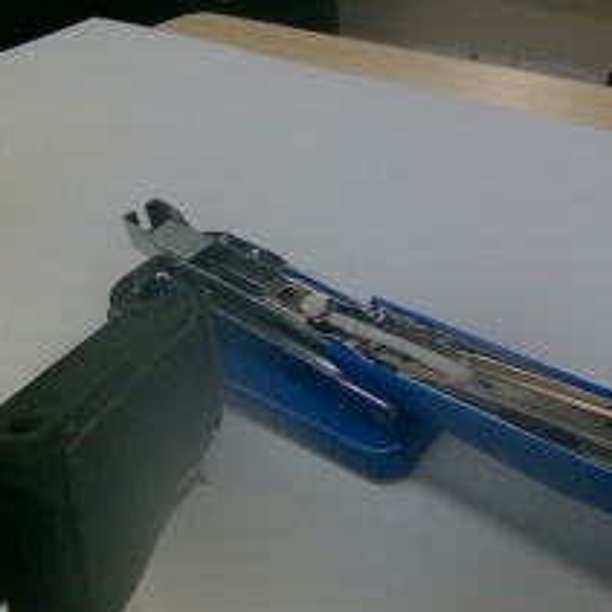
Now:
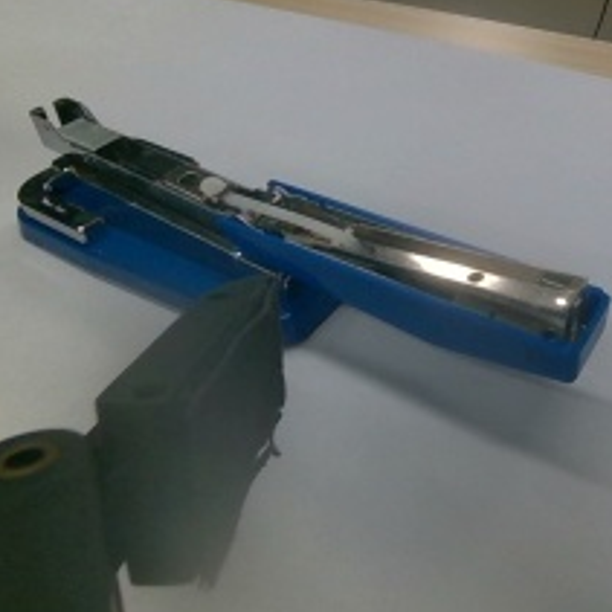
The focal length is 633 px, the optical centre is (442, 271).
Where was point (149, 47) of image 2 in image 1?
[217, 117]
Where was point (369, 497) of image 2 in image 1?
out of view
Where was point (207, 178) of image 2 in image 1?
[308, 296]
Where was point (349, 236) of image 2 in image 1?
[464, 369]
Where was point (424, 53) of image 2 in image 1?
[496, 122]
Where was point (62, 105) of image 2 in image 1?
[152, 206]
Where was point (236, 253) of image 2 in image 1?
[341, 378]
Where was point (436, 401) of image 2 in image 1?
[557, 547]
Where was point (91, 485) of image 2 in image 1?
on the gripper
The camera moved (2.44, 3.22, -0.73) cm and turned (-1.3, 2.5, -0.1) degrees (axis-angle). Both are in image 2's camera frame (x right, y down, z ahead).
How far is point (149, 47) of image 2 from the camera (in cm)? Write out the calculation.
Same point in image 1: (217, 117)
Lens distortion: small
Corrected for the turn = (217, 117) rotated by (1.3, -2.5, 0.1) degrees = (184, 99)
Disparity in y = 99 - 47 = 52 px
Pixels from centre = 99 - 271 = -172 px
Depth = (focal length · move down - pixels from centre · move ahead) / disparity = (633 · 3.22 - (-172) · (-0.73)) / 52 = (2038.26 - 125.56) / 52 = 1912.7 / 52 = 36.8 cm
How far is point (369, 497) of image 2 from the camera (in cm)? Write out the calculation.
Same point in image 1: out of view, so can't triangulate
Estimated depth ≈ 15.2 cm
